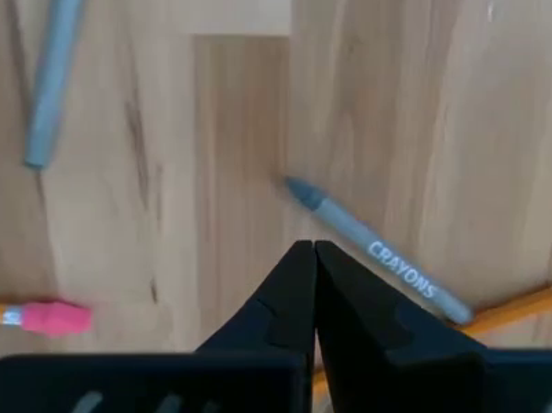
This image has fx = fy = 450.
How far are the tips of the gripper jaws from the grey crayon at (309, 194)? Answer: roughly 50 mm
